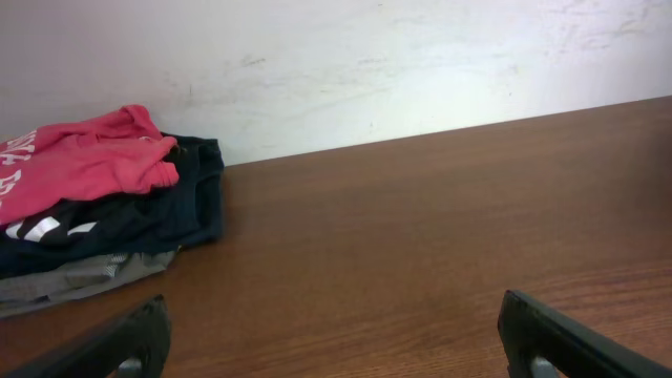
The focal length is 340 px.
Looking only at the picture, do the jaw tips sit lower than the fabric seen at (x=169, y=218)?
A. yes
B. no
A. yes

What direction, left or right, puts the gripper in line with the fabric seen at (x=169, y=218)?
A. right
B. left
B. left

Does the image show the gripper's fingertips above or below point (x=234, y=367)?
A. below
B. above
B. above

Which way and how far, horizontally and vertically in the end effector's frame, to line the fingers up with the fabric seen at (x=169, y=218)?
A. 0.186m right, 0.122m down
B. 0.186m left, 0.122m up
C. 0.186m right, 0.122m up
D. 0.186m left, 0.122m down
D. 0.186m left, 0.122m down

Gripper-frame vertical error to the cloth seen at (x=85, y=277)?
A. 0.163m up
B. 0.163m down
B. 0.163m down

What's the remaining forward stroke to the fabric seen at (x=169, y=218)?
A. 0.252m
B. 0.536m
A. 0.252m

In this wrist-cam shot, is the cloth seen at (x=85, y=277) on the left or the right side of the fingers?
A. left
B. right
A. left

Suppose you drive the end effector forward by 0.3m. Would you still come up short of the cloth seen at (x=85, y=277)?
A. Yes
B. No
B. No

